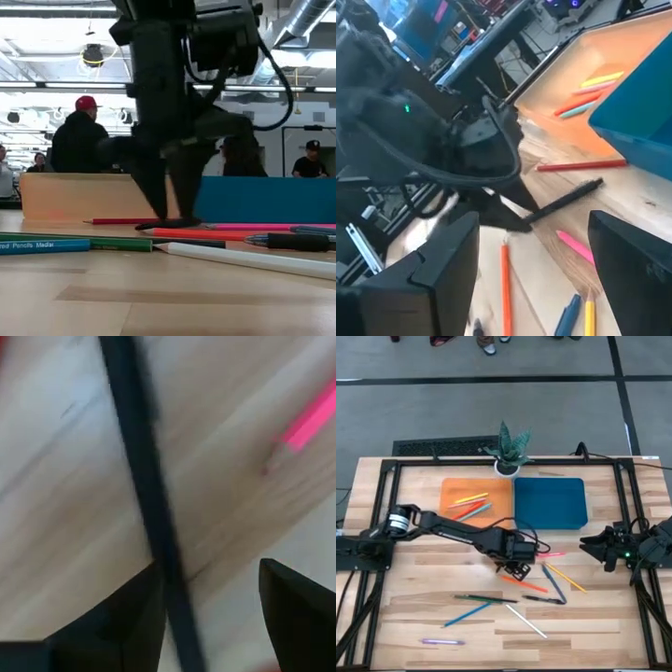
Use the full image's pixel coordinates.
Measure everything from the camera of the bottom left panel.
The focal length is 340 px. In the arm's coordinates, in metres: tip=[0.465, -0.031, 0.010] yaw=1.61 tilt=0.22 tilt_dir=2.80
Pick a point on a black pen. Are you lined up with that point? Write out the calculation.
Black pen: pixel (146, 504)
Where the gripper would land: (206, 566)
Gap right in the picture: about -0.020 m
Gap up in the picture: about 0.023 m
Picture right, in the arm's axes = (cos(yaw), sin(yaw)) = (cos(1.61), sin(1.61)) = (-0.039, 0.999)
Picture up, in the arm's axes = (-sin(yaw), cos(yaw)) = (-0.999, -0.039)
Move = gap right * picture right + gap up * picture up = -0.020 * (-0.039, 0.999) + 0.023 * (-0.999, -0.039) = (-0.022, -0.021) m
Goal = tip + move = (0.465, -0.031) + (-0.022, -0.021) = (0.443, -0.052) m
Length of the move = sqrt((-0.022)^2 + (-0.021)^2) = 0.030 m
Lined up (within 0.02 m)? 0.030 >= 0.02, so no
